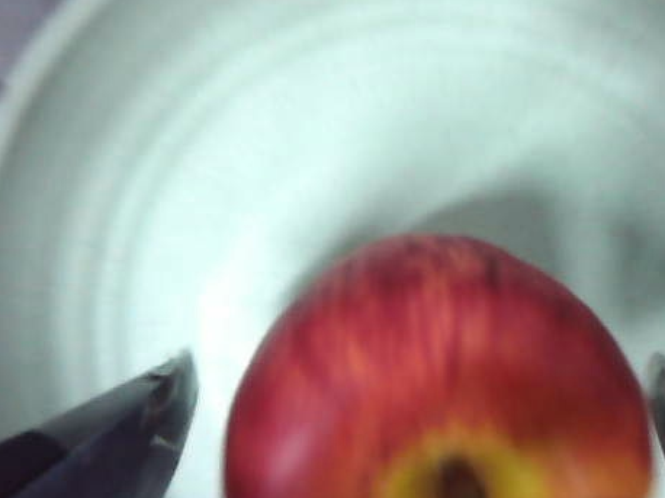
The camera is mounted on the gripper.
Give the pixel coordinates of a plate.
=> <388, 90>
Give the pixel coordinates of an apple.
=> <437, 414>
